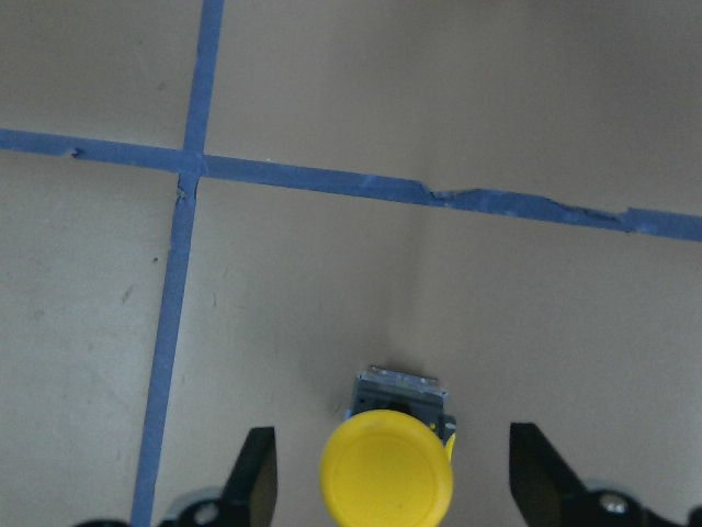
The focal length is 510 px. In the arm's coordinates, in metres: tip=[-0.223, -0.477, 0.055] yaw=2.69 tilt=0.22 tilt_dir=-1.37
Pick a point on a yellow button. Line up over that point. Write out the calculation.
Yellow button: at (386, 475)
Spot straight below the gripper: (390, 447)
Offset right in the image ≈ 0.000 m
Offset up in the image ≈ -0.004 m
Image right, in the arm's axes = (cos(yaw), sin(yaw)) = (cos(2.69), sin(2.69)) = (-0.900, 0.436)
Image up, in the arm's axes = (-sin(yaw), cos(yaw)) = (-0.436, -0.900)
Move = offset right * image right + offset up * image up = 0.000 * (-0.900, 0.436) + (-0.004) * (-0.436, -0.900) = (0.002, 0.004) m
Target = tip + move = (-0.223, -0.477) + (0.002, 0.004) = (-0.221, -0.473) m
Length of the move = sqrt(0.002^2 + 0.004^2) = 0.004 m
Lined up already (within 0.02 m)? 0.004 < 0.02, so yes
